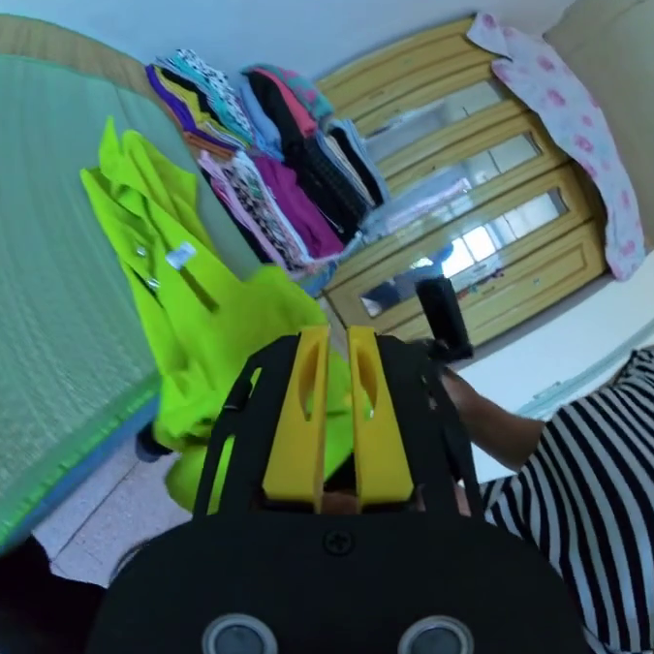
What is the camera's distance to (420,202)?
145.9cm

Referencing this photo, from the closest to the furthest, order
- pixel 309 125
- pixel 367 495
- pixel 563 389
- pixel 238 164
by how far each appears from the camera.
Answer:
pixel 367 495 < pixel 238 164 < pixel 309 125 < pixel 563 389

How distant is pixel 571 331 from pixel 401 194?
1.437 meters

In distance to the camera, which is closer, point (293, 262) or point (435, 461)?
point (435, 461)

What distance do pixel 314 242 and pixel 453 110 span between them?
4.341 feet

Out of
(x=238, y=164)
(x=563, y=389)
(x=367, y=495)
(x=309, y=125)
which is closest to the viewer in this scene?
(x=367, y=495)

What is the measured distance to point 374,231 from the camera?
5.108 ft

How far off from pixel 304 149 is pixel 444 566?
1.314 metres

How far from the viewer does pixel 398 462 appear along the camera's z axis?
66mm

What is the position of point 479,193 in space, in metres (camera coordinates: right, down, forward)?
(0.893, -0.803, 1.364)

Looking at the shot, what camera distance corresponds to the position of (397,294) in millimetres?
1721

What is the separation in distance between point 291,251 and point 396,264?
100.6cm

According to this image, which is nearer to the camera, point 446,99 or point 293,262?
point 293,262

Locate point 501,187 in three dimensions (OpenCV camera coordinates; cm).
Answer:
(102.9, -84.4, 131.1)

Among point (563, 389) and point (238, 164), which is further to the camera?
point (563, 389)

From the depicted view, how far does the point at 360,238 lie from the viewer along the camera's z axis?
1.473m

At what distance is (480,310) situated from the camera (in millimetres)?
1604

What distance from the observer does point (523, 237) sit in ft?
4.506

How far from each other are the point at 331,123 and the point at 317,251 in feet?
2.354

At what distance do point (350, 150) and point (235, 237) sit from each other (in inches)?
28.20

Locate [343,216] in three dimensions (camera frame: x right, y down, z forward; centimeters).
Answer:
(7.1, -49.2, 116.5)

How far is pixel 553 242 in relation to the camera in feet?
4.296

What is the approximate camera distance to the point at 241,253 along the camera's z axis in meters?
0.719
